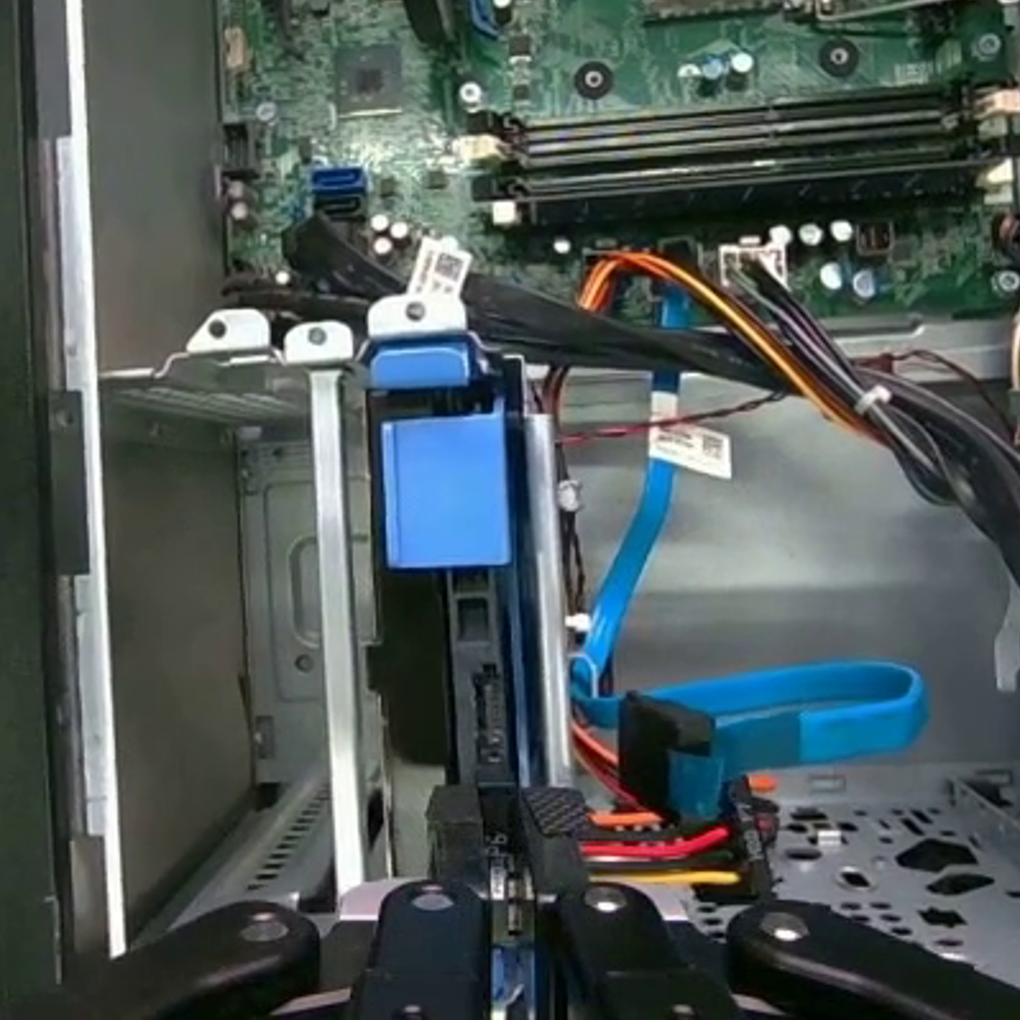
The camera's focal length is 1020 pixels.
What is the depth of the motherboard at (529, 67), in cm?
32.0
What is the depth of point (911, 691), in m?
0.185
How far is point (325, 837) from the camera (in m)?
0.262
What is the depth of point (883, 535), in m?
0.325
